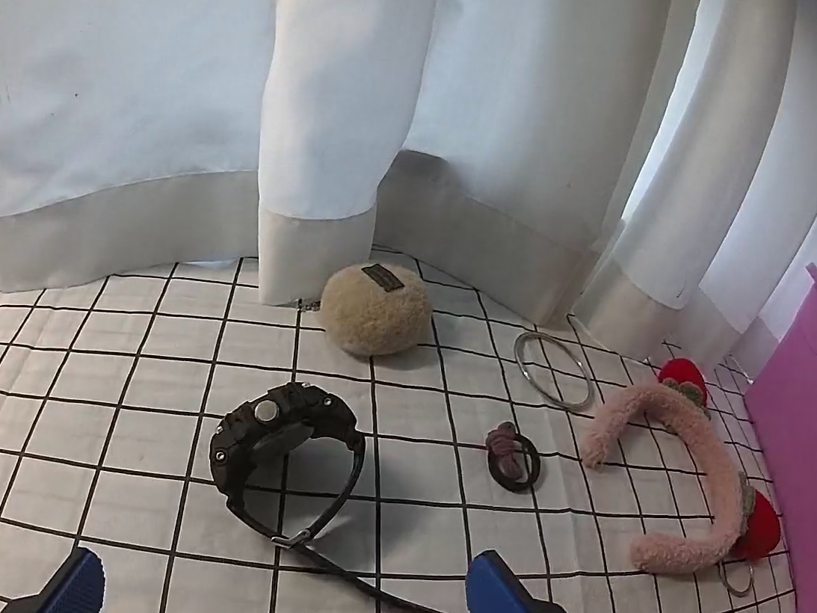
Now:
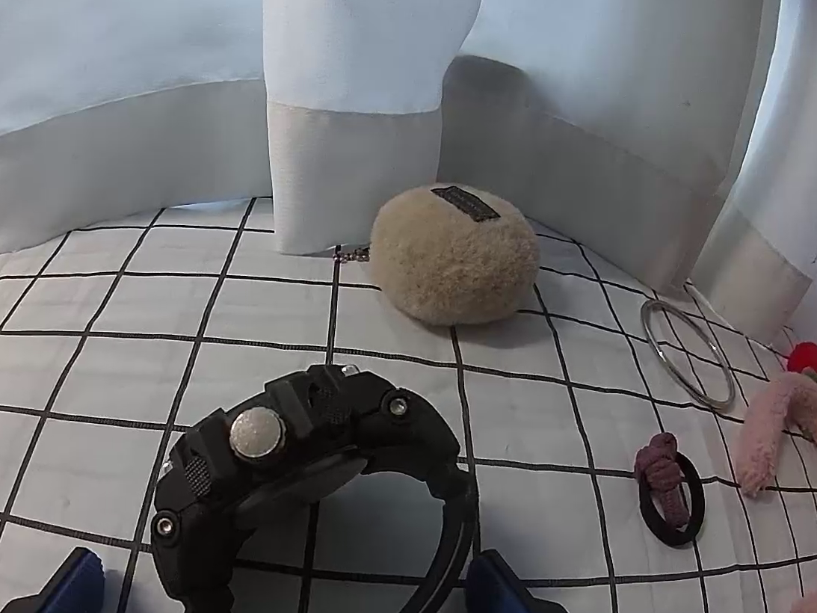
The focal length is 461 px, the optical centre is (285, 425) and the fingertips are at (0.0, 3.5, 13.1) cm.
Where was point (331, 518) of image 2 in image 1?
[294, 463]
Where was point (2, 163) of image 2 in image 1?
[60, 222]
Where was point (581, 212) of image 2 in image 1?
[482, 266]
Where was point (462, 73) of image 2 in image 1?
[398, 163]
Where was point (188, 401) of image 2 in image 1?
[211, 400]
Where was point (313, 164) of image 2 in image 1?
[287, 247]
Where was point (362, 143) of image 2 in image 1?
[319, 235]
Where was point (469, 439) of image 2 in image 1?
[375, 424]
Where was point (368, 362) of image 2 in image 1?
[316, 379]
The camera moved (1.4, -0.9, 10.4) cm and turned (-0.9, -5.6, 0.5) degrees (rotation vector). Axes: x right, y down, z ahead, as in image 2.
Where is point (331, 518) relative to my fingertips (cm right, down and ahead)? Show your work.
Same point in image 1: (294, 463)
Lens distortion: small
With the camera's turn undone = (294, 463) rotated by (0.9, 5.6, -0.5) degrees = (340, 456)
Disparity in y = 456 − 518 = -62 px
Pixels from centre = 456 − 425 = 31 px
Depth = (focal length × move down − pixels from centre × move ahead) ÷ disparity = (461 × (-0.9) − 31 × 10.4) ÷ (-62) = (-414.9 − 322.4) ÷ (-62) = -737.3 ÷ (-62) = 11.9 cm
Right of the camera = (x − centre x) × depth ÷ focal length = (331 − 285) × 11.9 ÷ 461 = 1.2 cm
Down from the camera = (y − centre y) × depth ÷ focal length = (518 − 425) × 11.9 ÷ 461 = 2.4 cm
From the fingertips = (right, down, depth) − fingertips = (1.2, 2.4, 11.9) − (0.0, 3.5, 13.1) = (1.2, -1.1, -1.2) cm
If I closed now, would that point be between the fingertips? maybe
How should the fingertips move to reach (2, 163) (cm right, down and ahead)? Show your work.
Same point in image 1: (60, 222)
Lens distortion: too large to triangulate
Estimated depth ≈ 16.9 cm
Right of the camera ≈ -14.1 cm
Down from the camera ≈ -13.0 cm
From the fingertips = (right, down, depth) − fingertips = (-14.1, -13.0, 16.9) − (0.0, 3.5, 13.1) = (-14.1, -16.5, 3.8) cm
If I closed now, would that point be between the fingertips? no
